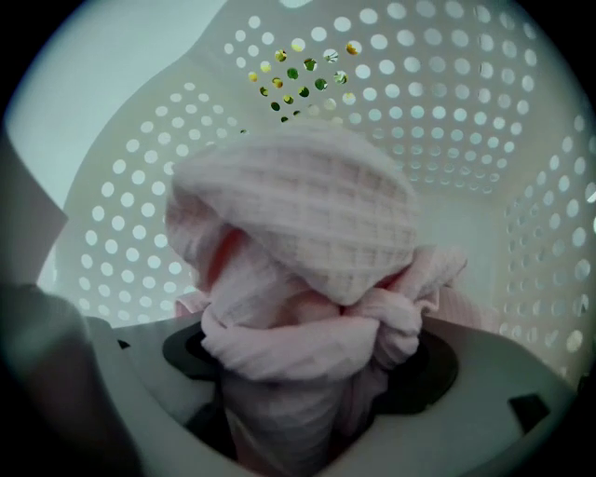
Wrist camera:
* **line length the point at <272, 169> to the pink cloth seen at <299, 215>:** 2.2 cm
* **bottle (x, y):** Bottle not found
